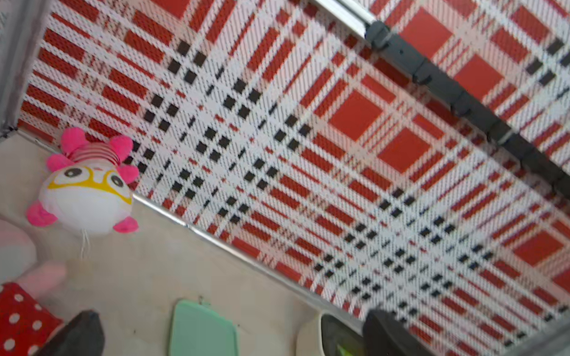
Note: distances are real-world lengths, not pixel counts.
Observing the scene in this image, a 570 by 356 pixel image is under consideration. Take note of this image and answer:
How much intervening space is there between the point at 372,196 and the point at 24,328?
577 mm

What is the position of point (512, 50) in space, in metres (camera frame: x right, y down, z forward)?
(0.330, -0.182, 0.517)

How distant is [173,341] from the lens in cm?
40.1

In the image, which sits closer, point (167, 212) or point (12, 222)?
point (12, 222)

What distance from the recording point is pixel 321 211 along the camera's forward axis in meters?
0.663

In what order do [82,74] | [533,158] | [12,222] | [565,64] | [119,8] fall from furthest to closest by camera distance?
[533,158], [565,64], [82,74], [119,8], [12,222]

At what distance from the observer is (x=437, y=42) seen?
1.646ft

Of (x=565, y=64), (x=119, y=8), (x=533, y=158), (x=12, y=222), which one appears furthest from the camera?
(x=533, y=158)

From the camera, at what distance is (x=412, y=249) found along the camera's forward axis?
2.414ft

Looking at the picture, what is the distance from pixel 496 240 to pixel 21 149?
91.8 cm

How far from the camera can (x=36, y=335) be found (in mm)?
248

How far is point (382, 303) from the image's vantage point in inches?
32.08

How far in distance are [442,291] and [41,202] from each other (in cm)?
82.8

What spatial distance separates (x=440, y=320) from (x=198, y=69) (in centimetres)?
78.5

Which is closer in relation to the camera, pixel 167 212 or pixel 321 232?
pixel 167 212

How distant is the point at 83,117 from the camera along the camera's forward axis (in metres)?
0.496

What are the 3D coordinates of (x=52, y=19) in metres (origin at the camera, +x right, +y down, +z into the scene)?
(-0.368, -0.236, 0.415)

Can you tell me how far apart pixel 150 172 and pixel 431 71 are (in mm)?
505

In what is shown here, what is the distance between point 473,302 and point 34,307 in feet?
2.855

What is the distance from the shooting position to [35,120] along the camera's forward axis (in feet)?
1.600

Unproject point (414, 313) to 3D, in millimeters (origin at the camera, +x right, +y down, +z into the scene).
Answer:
(296, 297, 835)

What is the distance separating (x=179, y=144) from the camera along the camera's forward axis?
548 mm

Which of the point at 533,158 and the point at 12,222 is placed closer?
the point at 12,222
